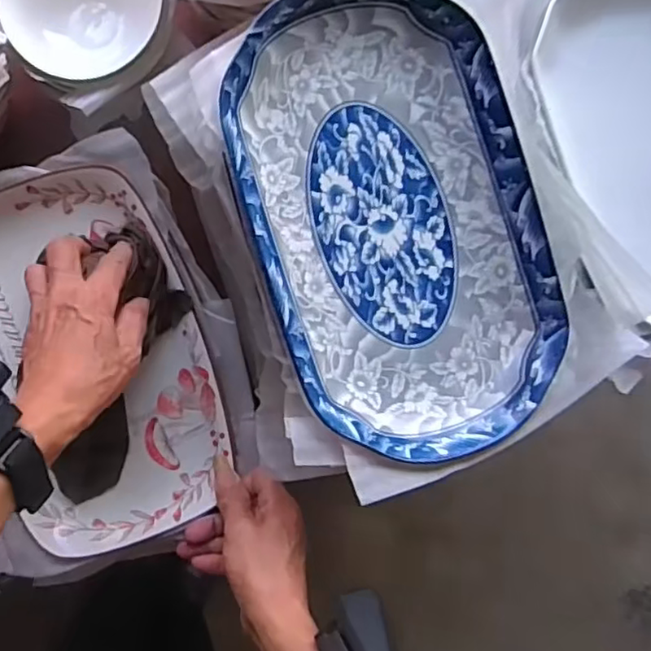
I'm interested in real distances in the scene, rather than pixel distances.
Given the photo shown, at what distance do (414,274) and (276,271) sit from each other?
105mm

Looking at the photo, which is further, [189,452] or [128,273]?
[189,452]

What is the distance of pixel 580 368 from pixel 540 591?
0.982 metres

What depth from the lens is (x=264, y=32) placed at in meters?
0.412

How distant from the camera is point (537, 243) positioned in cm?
45.5

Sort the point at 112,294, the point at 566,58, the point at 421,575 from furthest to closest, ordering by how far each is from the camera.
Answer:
the point at 421,575 > the point at 566,58 > the point at 112,294

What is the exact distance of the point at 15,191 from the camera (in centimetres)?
46.0

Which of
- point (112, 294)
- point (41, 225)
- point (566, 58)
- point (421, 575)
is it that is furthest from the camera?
point (421, 575)

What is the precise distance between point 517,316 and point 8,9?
0.449 meters

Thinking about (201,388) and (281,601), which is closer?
(281,601)

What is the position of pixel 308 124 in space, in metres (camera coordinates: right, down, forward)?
(-0.016, -0.142, 0.443)

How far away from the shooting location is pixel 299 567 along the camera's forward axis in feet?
1.477

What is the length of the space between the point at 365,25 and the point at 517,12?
11.2 cm

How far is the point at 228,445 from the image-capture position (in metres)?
0.510

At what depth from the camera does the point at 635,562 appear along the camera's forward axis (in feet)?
4.054

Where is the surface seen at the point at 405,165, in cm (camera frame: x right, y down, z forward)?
(5.3, -11.3, 45.9)

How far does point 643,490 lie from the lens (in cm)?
124.8

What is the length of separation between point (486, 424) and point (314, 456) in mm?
123

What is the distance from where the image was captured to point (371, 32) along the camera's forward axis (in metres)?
0.446

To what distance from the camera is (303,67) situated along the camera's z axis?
0.438m

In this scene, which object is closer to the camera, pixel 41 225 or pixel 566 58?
pixel 41 225

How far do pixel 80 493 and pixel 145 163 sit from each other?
11.03 inches

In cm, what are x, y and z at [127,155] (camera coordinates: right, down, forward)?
(-15.7, -13.3, 46.7)
